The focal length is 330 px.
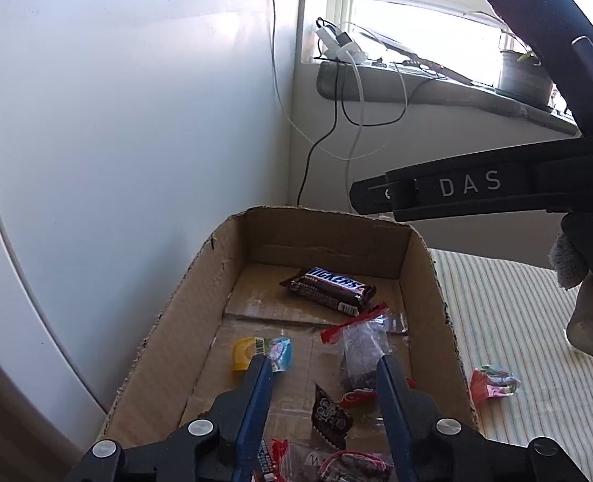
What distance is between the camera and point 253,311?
268 millimetres

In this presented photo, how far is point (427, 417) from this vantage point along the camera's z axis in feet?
0.245

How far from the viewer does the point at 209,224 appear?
14.09 inches

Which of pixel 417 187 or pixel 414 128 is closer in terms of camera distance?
pixel 417 187

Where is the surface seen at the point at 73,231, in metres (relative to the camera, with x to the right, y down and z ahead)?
(-0.130, -0.010, 0.163)

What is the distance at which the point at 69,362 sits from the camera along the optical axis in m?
0.159

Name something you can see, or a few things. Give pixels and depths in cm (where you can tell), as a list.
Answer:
- dark wrapper [329, 416]: 17.6 cm
- windowsill [438, 87]: 56.4 cm
- white cabinet door [114, 109]: 18.0 cm
- yellow candy [260, 352]
- shallow cardboard box [428, 265]: 24.0 cm
- red-green candy [492, 382]: 19.5 cm

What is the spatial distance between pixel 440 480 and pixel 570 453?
0.213 metres

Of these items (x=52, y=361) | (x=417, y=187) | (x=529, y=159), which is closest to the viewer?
(x=529, y=159)

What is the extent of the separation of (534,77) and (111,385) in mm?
845

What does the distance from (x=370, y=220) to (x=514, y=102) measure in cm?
51.8

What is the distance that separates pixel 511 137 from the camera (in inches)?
22.26

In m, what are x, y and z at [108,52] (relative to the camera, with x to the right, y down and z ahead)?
(-0.117, -0.119, 0.157)

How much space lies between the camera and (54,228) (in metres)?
0.147

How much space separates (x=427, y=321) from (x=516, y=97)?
0.631 metres

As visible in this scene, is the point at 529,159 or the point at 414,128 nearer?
the point at 529,159

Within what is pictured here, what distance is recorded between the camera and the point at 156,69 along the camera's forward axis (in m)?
0.213

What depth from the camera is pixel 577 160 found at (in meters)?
0.064
